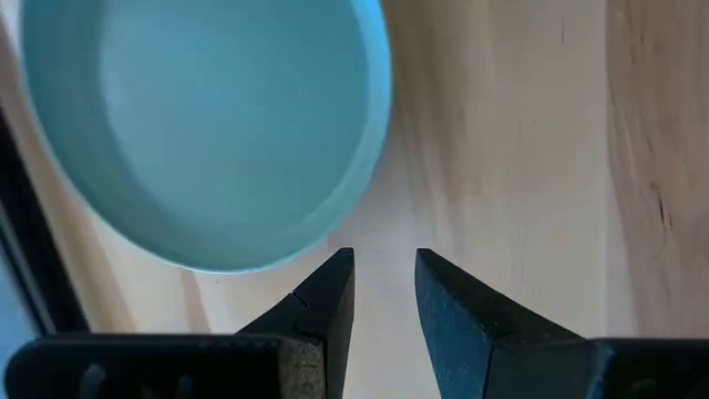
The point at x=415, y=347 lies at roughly 20 cm from the camera.
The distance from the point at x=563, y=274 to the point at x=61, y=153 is 27 cm.
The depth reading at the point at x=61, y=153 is 19 cm.
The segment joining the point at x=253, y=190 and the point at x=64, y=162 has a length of 10 cm.
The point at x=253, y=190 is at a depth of 19 cm.
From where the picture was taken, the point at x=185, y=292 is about 22 cm away.
